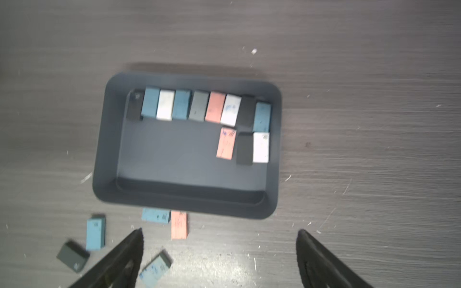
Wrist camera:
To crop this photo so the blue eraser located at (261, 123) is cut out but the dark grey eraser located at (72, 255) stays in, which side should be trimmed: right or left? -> right
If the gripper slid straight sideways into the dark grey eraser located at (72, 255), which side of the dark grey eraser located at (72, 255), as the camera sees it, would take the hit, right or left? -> right
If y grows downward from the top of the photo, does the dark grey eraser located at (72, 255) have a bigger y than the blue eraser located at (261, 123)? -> yes
